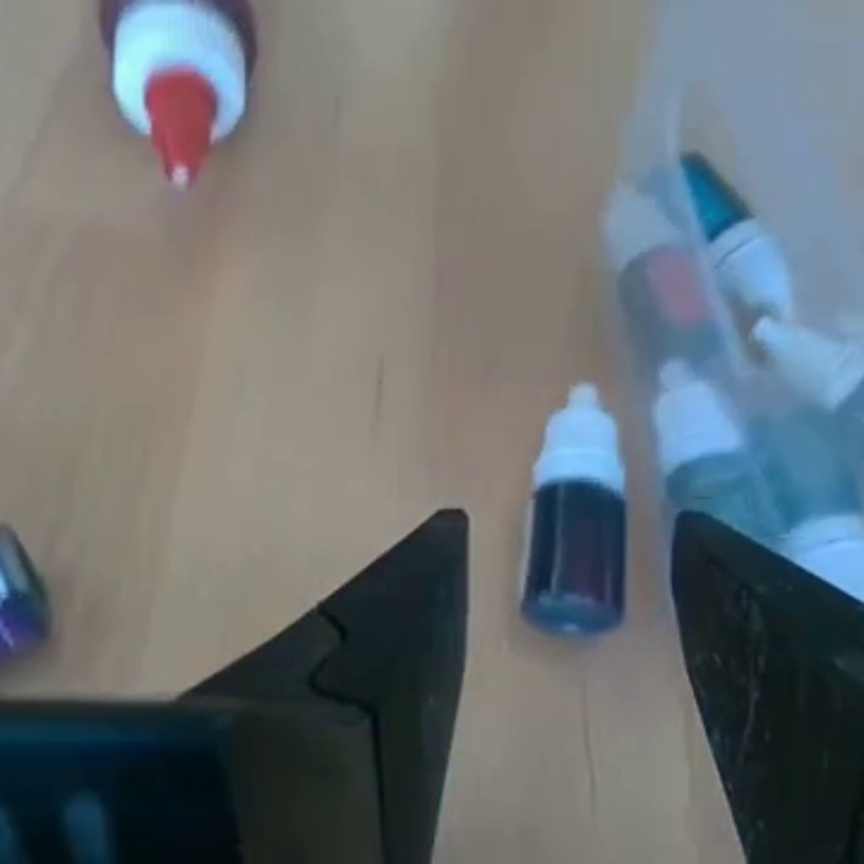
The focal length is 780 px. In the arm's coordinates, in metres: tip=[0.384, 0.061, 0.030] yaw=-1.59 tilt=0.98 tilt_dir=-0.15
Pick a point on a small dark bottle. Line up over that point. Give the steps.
Small dark bottle: at (572, 514)
Going straight down, the gripper lands at: (521, 653)
Offset right in the picture ≈ 0.006 m
Offset up in the picture ≈ 0.021 m
Picture right, in the arm's axes = (cos(yaw), sin(yaw)) = (cos(-1.59), sin(-1.59)) = (-0.019, -1.000)
Picture up, in the arm's axes = (-sin(yaw), cos(yaw)) = (1.000, -0.019)
Move = offset right × picture right + offset up × picture up = 0.006 × (-0.019, -1.000) + 0.021 × (1.000, -0.019) = (0.021, -0.006) m
New position = tip + move = (0.384, 0.061) + (0.021, -0.006) = (0.405, 0.055) m
Length of the move = √(0.021² + (-0.006)²) = 0.022 m
Lined up before moving (within 0.02 m)? 0.022 ≥ 0.02, so no
